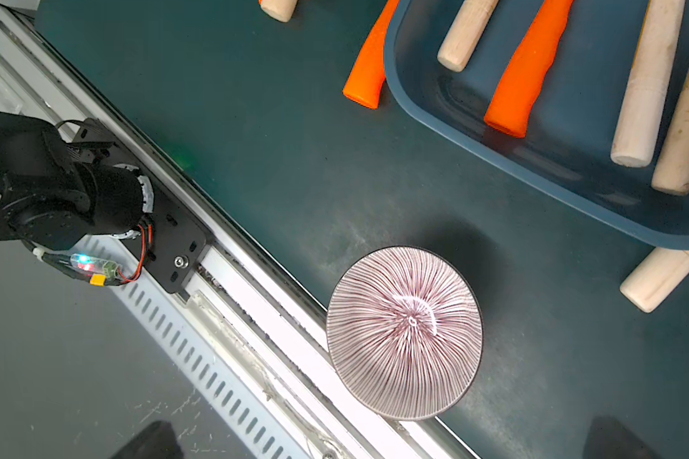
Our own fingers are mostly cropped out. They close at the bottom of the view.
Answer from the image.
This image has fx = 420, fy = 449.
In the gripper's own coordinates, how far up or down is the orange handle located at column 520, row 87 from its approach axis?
Up 2.6 cm.
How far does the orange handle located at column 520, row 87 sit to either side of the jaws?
Right 10.7 cm.
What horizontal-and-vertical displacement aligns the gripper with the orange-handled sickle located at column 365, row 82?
Left 0.6 cm, then up 2.1 cm.
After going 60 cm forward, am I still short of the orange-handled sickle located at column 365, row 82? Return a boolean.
False
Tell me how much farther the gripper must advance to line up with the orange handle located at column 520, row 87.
25.1 cm.
